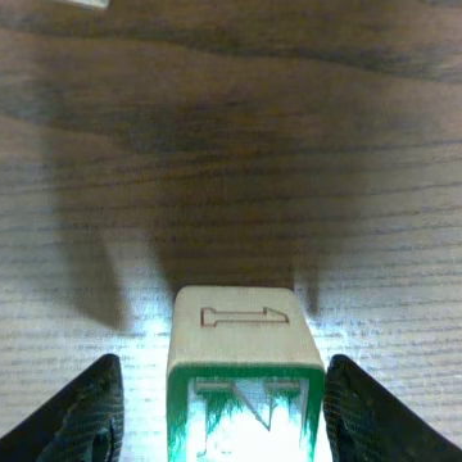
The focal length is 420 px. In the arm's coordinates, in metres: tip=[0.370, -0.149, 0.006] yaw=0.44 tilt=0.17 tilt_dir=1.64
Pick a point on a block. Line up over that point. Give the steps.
Block: at (247, 370)
Going straight down, the gripper lands at: (215, 379)
Gap right in the image ≈ 0.005 m
Gap up in the image ≈ 0.013 m
Image right, in the arm's axes = (cos(yaw), sin(yaw)) = (cos(0.44), sin(0.44)) = (0.905, 0.426)
Image up, in the arm's axes = (-sin(yaw), cos(yaw)) = (-0.426, 0.905)
Move = gap right * image right + gap up * image up = 0.005 * (0.905, 0.426) + 0.013 * (-0.426, 0.905) = (-0.001, 0.014) m
Target = tip + move = (0.370, -0.149) + (-0.001, 0.014) = (0.369, -0.135) m
Distance to move = sqrt((-0.001)^2 + 0.014^2) = 0.014 m
Lined up already (within 0.02 m)? 0.014 < 0.02, so yes
